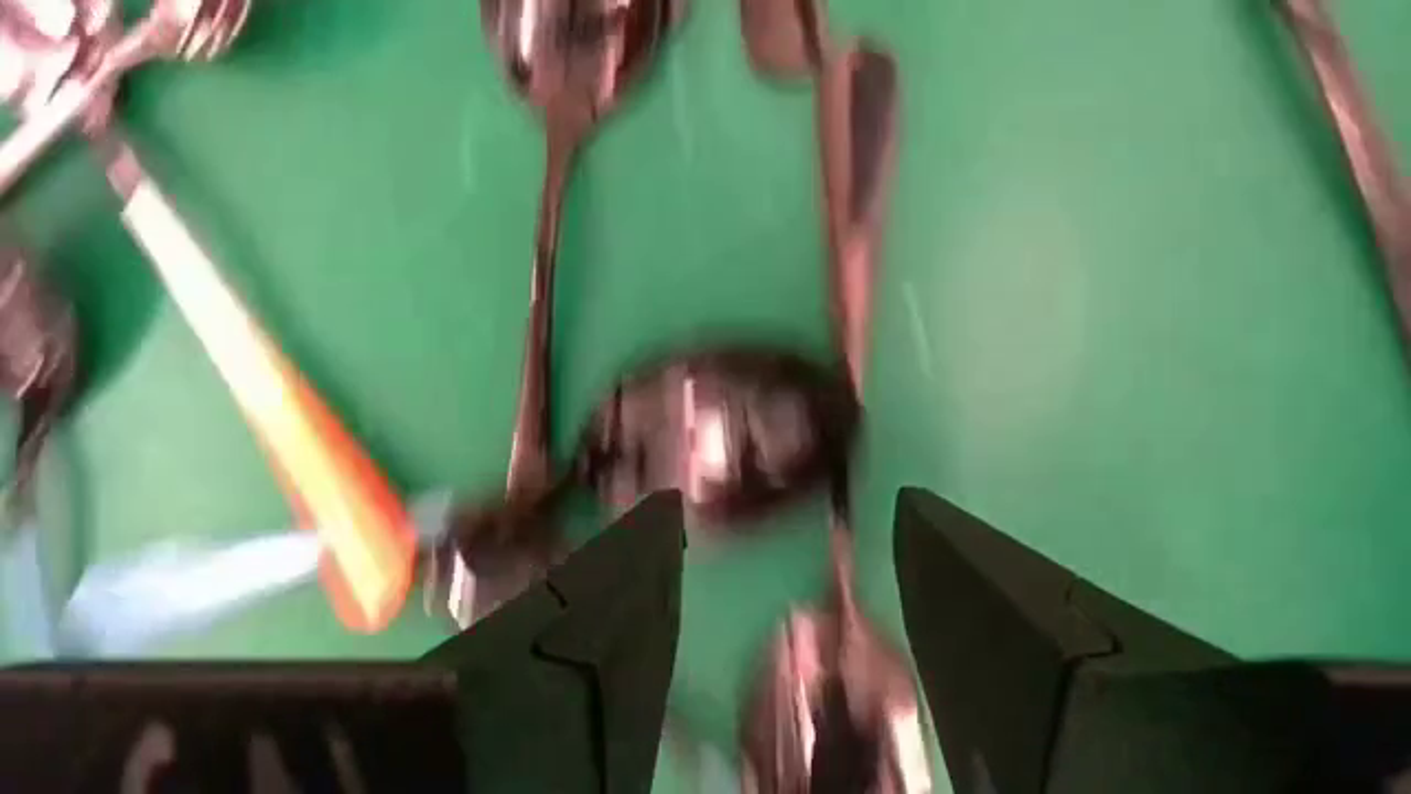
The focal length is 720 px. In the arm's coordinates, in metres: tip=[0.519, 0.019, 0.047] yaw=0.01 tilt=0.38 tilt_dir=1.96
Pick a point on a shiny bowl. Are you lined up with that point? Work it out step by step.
Shiny bowl: at (717, 431)
Going straight down, the gripper lands at: (792, 491)
Gap right in the image ≈ -0.015 m
Gap up in the image ≈ 0.012 m
Image right, in the arm's axes = (cos(yaw), sin(yaw)) = (cos(0.01), sin(0.01)) = (1.000, 0.010)
Image up, in the arm's axes = (-sin(yaw), cos(yaw)) = (-0.010, 1.000)
Move = gap right × image right + gap up × image up = -0.015 × (1.000, 0.010) + 0.012 × (-0.010, 1.000) = (-0.015, 0.012) m
New position = tip + move = (0.519, 0.019) + (-0.015, 0.012) = (0.504, 0.031) m
Distance to move = √((-0.015)² + 0.012²) = 0.019 m
Lined up (within 0.02 m)? 0.019 < 0.02, so yes
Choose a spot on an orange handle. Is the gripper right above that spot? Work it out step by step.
Orange handle: at (276, 420)
Going straight down, the gripper lands at: (792, 491)
Gap right in the image ≈ -0.118 m
Gap up in the image ≈ 0.013 m
Image right, in the arm's axes = (cos(yaw), sin(yaw)) = (cos(0.01), sin(0.01)) = (1.000, 0.010)
Image up, in the arm's axes = (-sin(yaw), cos(yaw)) = (-0.010, 1.000)
Move = gap right × image right + gap up × image up = -0.118 × (1.000, 0.010) + 0.013 × (-0.010, 1.000) = (-0.118, 0.012) m
New position = tip + move = (0.519, 0.019) + (-0.118, 0.012) = (0.401, 0.031) m
Distance to move = √((-0.118)² + 0.012²) = 0.119 m
Lined up (within 0.02 m)? 0.119 ≥ 0.02, so no
